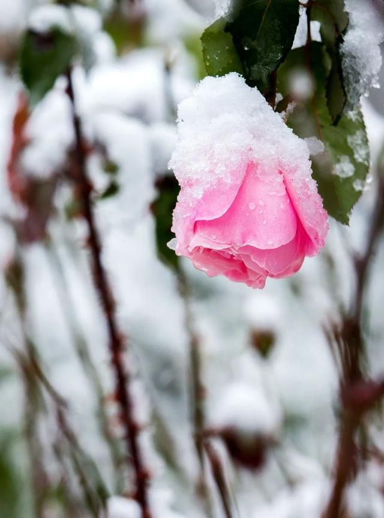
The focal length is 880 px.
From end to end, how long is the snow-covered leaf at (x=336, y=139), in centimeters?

7.0 cm

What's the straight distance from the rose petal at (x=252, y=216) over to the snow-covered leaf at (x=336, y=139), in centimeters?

5.9 cm

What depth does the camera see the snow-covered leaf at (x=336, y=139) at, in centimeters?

34.7 cm

